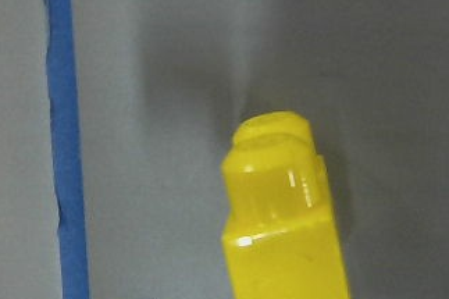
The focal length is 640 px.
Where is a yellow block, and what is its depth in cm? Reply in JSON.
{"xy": [280, 235], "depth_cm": 17.6}
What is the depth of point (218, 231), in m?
0.23
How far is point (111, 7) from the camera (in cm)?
21.7
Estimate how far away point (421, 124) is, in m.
0.23
